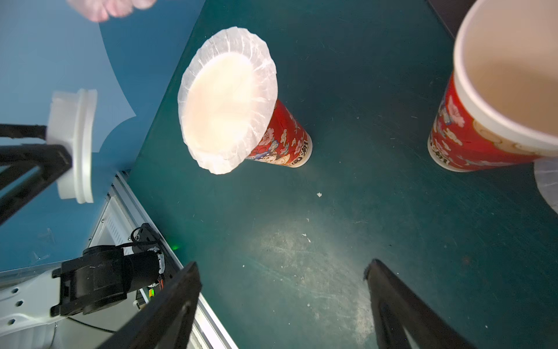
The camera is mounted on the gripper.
Check whether the end effector's approach axis comes within 4 centimetres of the cup at (283, 136).
Answer:
yes
Distance the end effector must still advance to draw even with the cup at (283, 136)? Use a full sentence.
Answer:
The forward offset of the cup at (283, 136) from the gripper's fingertips along the gripper's axis is 13.8 centimetres.
